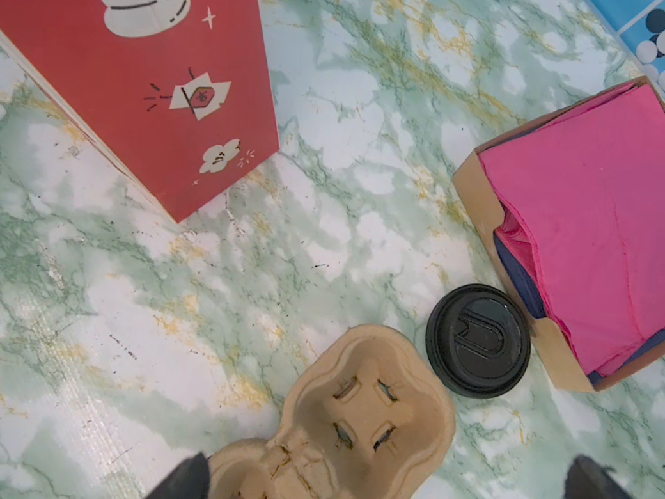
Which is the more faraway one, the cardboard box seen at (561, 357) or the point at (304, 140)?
The point at (304, 140).
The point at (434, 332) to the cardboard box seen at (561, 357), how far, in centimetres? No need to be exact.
About 11 centimetres.
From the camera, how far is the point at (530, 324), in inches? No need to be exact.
About 14 inches.
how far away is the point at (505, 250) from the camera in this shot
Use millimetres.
About 372 millimetres.
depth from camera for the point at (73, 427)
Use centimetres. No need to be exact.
About 33 centimetres.
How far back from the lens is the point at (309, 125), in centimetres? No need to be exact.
About 41 centimetres.
